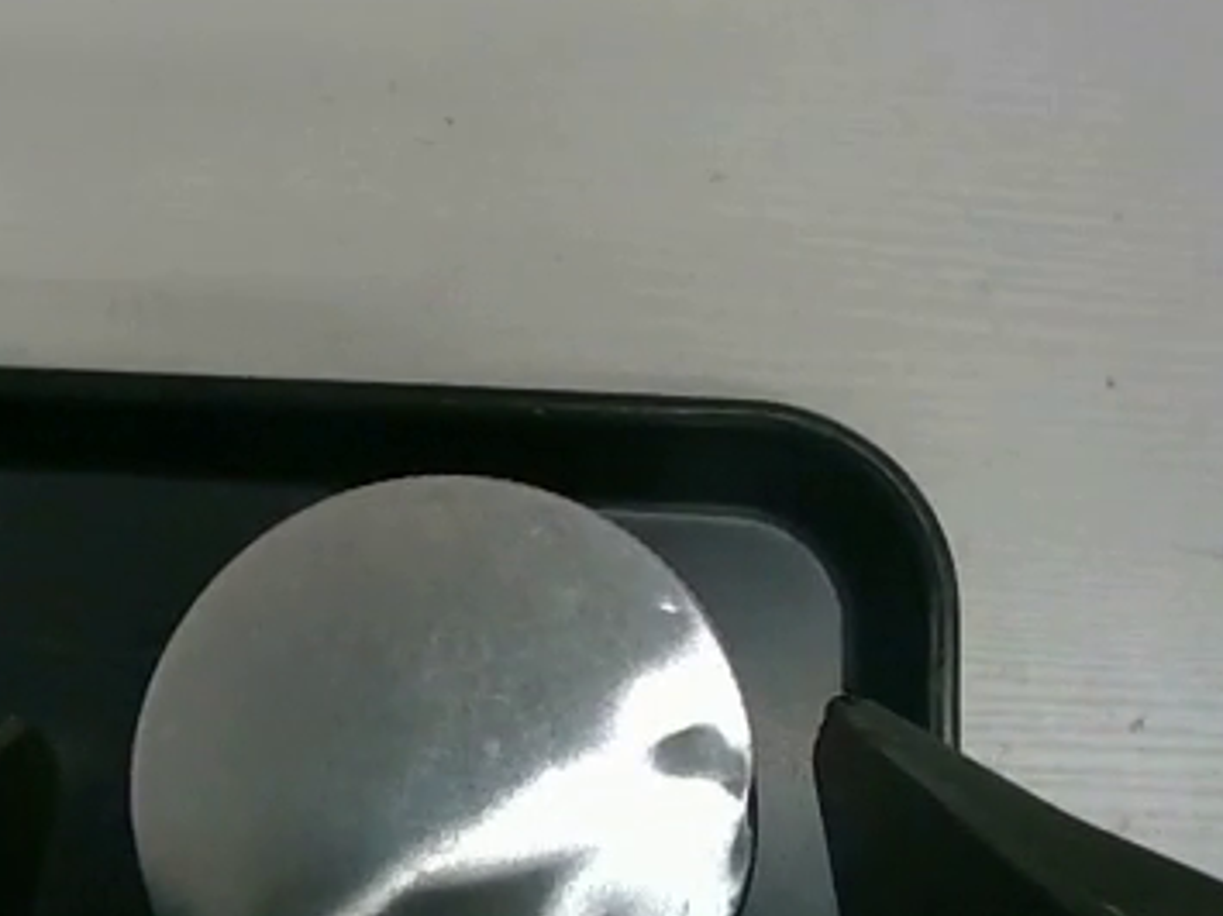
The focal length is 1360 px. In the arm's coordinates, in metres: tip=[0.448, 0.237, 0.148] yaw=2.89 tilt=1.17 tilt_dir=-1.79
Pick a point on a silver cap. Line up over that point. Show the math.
Silver cap: at (442, 797)
Spot straight below the gripper: (429, 742)
Offset right in the picture ≈ 0.003 m
Offset up in the picture ≈ -0.007 m
Picture right, in the arm's axes = (cos(yaw), sin(yaw)) = (cos(2.89), sin(2.89)) = (-0.969, 0.249)
Picture up, in the arm's axes = (-sin(yaw), cos(yaw)) = (-0.249, -0.969)
Move = offset right × picture right + offset up × picture up = 0.003 × (-0.969, 0.249) + (-0.007) × (-0.249, -0.969) = (-0.001, 0.008) m
Goal = tip + move = (0.448, 0.237) + (-0.001, 0.008) = (0.447, 0.245) m
Distance to move = √((-0.001)² + 0.008²) = 0.008 m
Lined up before moving (within 0.02 m)? 0.008 < 0.02, so yes
